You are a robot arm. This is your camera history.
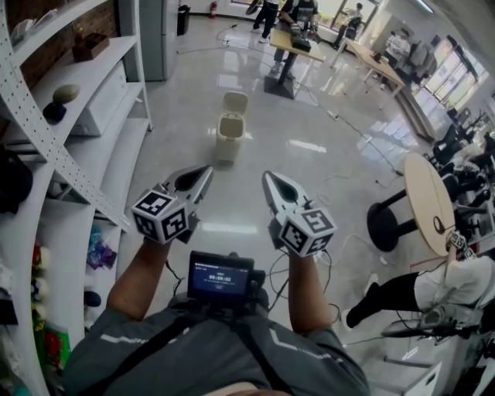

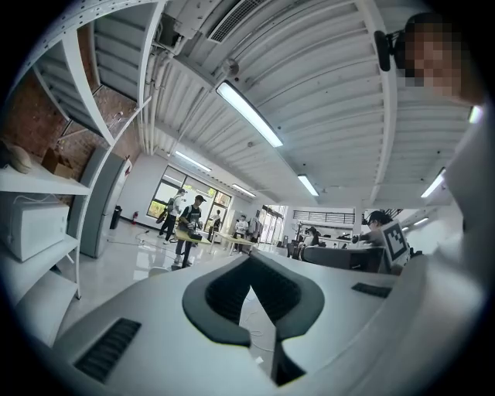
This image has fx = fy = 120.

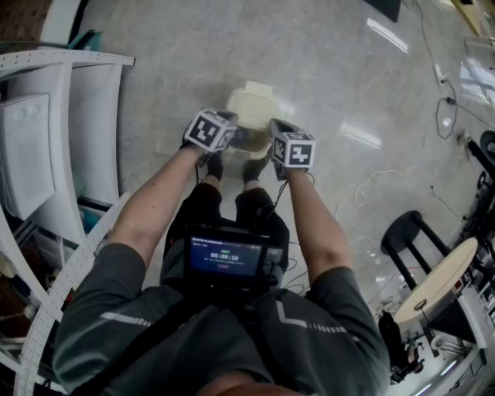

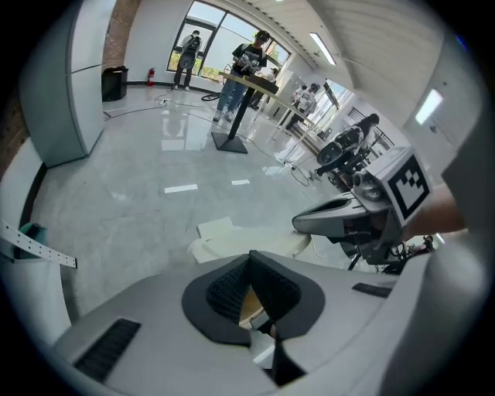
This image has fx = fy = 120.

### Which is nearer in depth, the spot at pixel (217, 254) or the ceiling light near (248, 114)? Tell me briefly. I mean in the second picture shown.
The ceiling light near (248, 114).

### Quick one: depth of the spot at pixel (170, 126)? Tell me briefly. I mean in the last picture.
Roughly 107 cm from the viewpoint.

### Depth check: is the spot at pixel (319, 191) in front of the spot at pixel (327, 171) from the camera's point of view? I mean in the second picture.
no

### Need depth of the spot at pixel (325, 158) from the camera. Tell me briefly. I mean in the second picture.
Looks like 204 cm.

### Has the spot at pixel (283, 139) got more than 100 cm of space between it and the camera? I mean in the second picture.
yes

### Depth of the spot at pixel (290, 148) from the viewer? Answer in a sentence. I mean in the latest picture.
The spot at pixel (290, 148) sits about 230 cm away.

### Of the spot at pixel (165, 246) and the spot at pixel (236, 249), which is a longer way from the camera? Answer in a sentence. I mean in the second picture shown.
The spot at pixel (236, 249), it's more distant.

